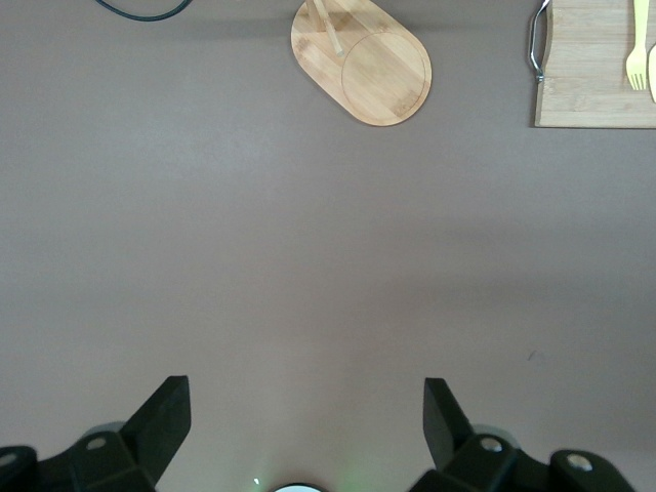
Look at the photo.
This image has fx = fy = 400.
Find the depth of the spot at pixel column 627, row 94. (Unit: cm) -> Around 55.4 cm.
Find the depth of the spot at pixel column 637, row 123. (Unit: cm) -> Around 56.1 cm.
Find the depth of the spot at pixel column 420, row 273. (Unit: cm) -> Around 62.2 cm.
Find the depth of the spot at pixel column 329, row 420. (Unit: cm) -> Around 67.1 cm.
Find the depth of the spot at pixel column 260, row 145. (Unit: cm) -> Around 59.6 cm.
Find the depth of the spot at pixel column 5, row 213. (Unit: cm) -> Around 62.6 cm.
